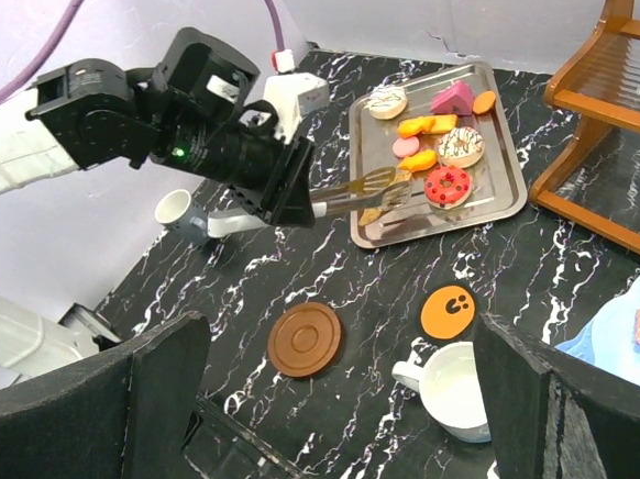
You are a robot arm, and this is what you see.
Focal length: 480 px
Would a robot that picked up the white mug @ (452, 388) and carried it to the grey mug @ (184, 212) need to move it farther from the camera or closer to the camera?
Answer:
farther
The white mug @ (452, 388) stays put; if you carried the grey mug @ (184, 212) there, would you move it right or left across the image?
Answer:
right
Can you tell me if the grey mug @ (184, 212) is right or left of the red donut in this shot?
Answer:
left
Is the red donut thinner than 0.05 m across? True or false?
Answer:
false
